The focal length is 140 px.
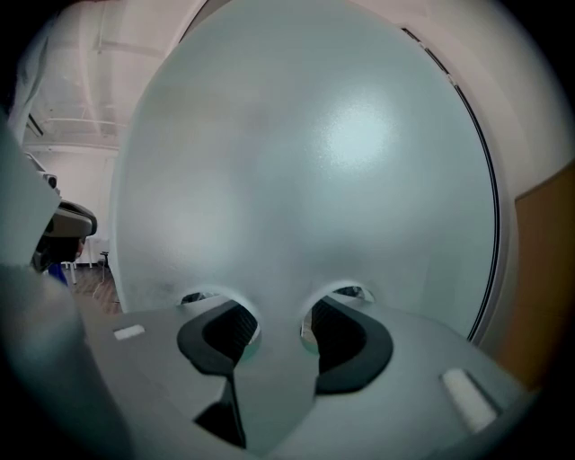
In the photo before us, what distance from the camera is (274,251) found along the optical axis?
92 millimetres

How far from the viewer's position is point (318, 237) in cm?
9.3

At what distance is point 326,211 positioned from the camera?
0.092 meters

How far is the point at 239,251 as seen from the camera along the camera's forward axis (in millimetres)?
93

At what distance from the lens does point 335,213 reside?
92mm

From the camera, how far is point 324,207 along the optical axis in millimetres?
92

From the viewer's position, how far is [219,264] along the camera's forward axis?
93 mm

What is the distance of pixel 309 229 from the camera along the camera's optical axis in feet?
0.305

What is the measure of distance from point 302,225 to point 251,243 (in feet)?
0.125

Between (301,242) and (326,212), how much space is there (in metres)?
0.027

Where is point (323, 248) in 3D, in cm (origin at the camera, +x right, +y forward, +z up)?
(2.7, 9.4, -1.7)

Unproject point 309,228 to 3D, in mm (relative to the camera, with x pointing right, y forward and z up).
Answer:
(16, 93, -3)

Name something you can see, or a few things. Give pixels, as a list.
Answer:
- pane (315,180)

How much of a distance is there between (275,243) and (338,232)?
0.149ft
